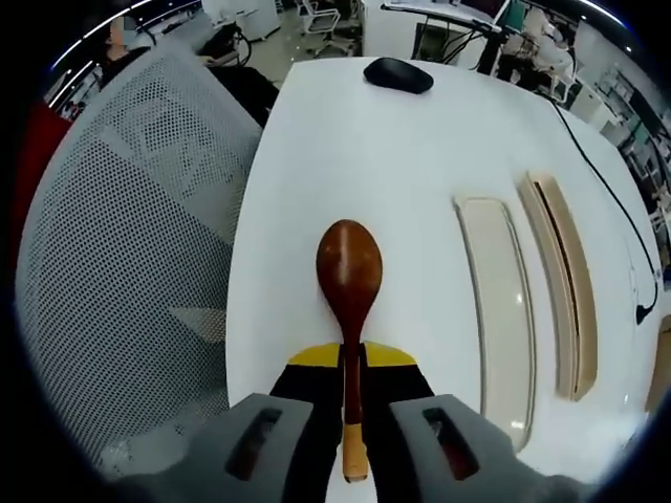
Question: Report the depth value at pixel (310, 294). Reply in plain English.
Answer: From where the picture was taken, pixel (310, 294) is about 149mm away.

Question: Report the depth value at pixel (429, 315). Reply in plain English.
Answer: From where the picture was taken, pixel (429, 315) is about 139mm away.

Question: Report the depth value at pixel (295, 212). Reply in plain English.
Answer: From where the picture was taken, pixel (295, 212) is about 174mm away.

